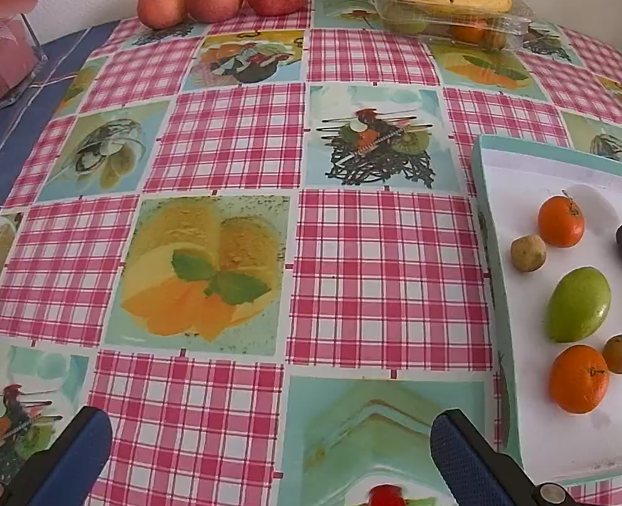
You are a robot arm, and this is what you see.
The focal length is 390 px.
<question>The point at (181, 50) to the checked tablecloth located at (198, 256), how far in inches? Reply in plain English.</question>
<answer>approx 11.0 inches</answer>
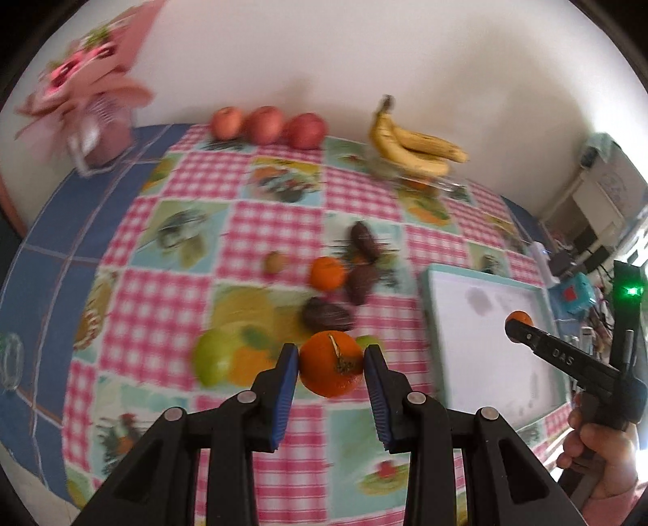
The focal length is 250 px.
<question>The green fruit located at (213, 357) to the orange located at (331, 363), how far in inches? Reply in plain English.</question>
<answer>approx 4.9 inches</answer>
